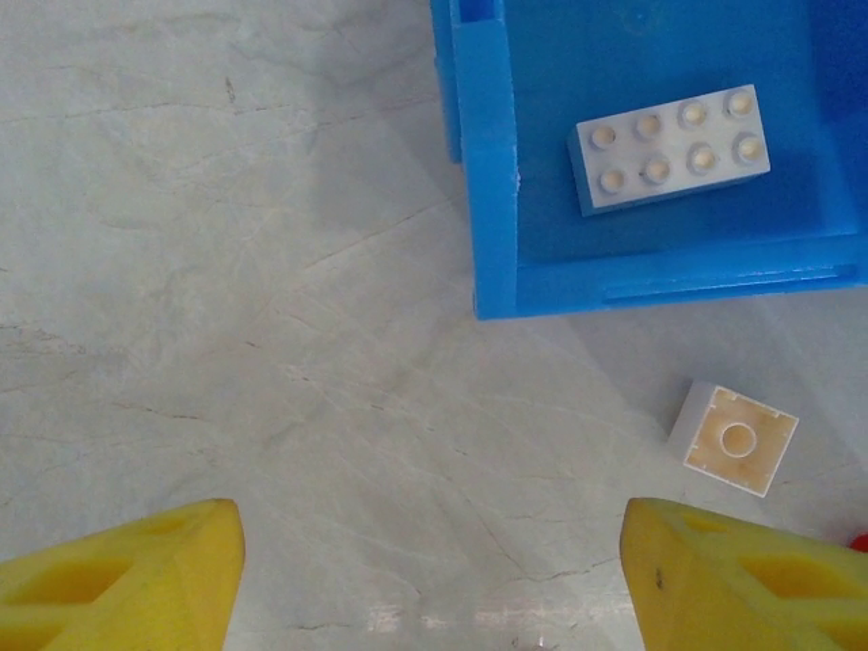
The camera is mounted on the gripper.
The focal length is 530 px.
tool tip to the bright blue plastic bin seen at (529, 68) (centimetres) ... 18.6
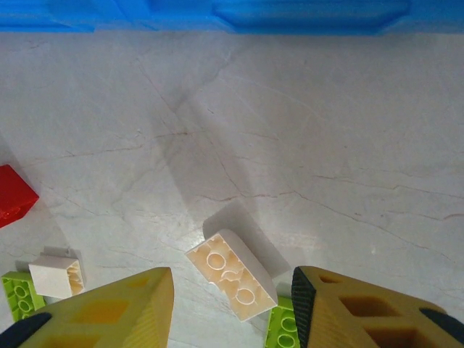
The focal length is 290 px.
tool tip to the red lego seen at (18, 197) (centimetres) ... 21.9
